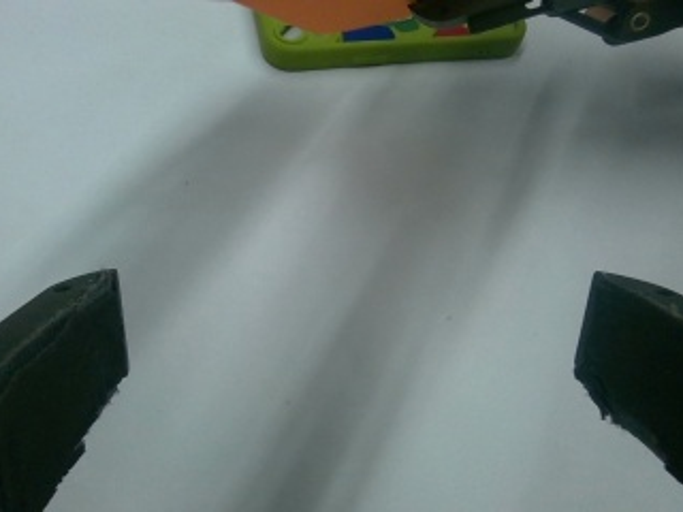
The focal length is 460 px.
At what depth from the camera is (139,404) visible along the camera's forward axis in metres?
0.158

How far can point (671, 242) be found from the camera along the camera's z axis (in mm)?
227

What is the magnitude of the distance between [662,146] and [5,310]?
12.60 inches

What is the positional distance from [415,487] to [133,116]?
200 millimetres

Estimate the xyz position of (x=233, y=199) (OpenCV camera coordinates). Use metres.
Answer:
(-0.048, -0.025, 0.202)

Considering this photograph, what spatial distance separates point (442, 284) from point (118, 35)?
21.1 centimetres

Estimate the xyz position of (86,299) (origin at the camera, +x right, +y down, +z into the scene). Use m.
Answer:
(-0.041, 0.007, 0.072)

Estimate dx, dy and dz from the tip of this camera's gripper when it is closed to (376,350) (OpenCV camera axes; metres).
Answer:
(0.012, 0.029, 0.066)

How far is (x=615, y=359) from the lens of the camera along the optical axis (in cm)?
8.4

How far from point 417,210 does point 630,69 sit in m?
0.175

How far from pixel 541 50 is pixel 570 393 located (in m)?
0.199

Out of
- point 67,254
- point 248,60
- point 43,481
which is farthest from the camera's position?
point 248,60

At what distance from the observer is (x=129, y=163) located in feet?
0.666

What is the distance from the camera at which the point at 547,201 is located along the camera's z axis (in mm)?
227

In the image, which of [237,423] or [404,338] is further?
[404,338]

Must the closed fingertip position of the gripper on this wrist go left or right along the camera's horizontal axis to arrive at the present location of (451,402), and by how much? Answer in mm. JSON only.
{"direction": "right", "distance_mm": 39}

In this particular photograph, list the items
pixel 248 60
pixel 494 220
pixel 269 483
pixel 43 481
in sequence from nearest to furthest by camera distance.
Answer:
pixel 43 481 < pixel 269 483 < pixel 494 220 < pixel 248 60

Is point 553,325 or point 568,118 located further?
point 568,118

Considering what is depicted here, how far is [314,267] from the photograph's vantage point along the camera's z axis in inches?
7.59

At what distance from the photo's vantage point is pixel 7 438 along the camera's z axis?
55 mm

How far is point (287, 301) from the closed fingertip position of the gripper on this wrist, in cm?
7.5

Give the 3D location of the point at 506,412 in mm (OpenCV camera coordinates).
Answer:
(62, 59, 178)

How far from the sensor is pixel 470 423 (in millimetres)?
174

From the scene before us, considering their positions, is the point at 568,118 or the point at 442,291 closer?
the point at 442,291

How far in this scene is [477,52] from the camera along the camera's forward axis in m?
0.263

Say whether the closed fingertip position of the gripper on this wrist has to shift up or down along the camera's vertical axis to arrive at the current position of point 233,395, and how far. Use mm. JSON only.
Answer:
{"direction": "down", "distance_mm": 43}

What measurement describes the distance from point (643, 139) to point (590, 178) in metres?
0.047
